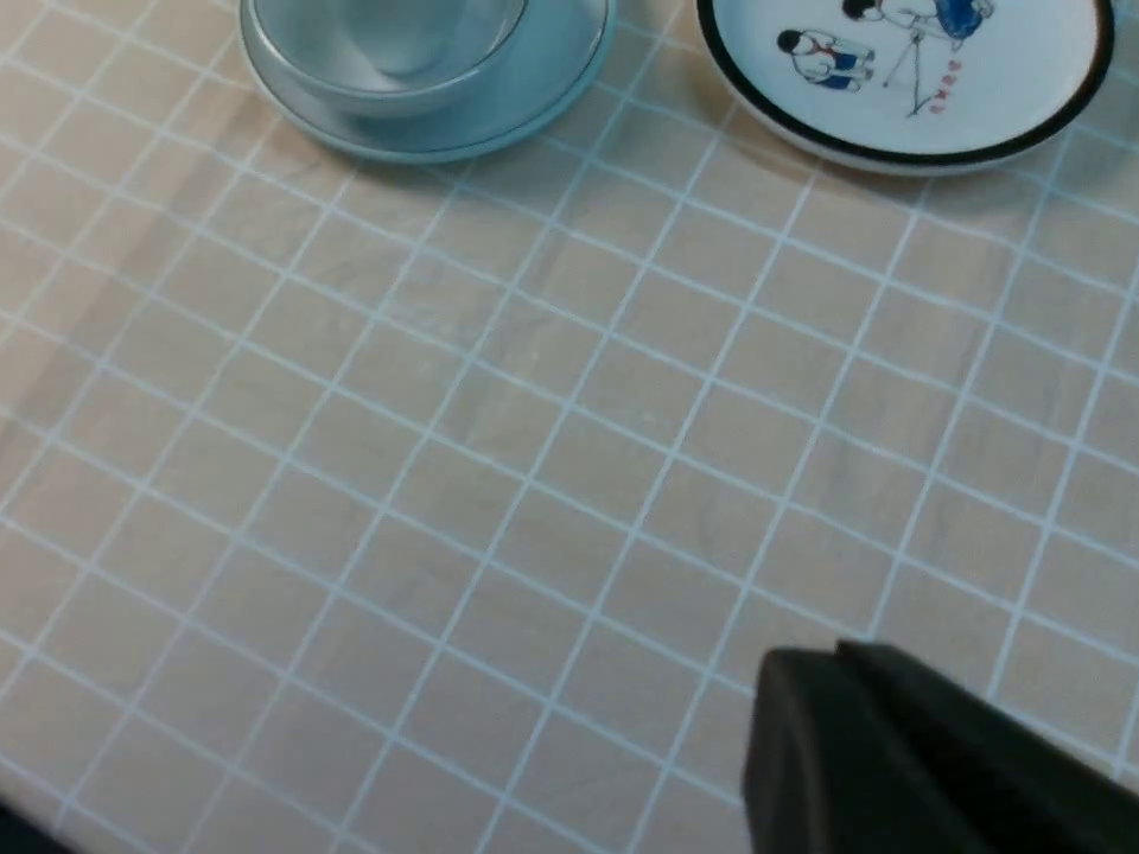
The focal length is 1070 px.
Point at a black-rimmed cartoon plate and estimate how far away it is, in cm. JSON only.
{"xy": [915, 87], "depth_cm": 51.1}
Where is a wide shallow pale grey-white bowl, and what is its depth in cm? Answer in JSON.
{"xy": [450, 75], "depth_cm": 49.1}
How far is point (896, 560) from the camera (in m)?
0.43
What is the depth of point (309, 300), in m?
0.49
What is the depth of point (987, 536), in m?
0.43
